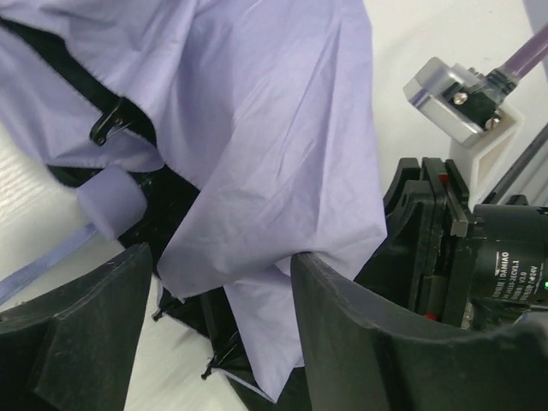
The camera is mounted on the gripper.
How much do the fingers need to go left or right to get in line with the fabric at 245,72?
right 0.8 cm
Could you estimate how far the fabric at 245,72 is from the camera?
12.9 cm
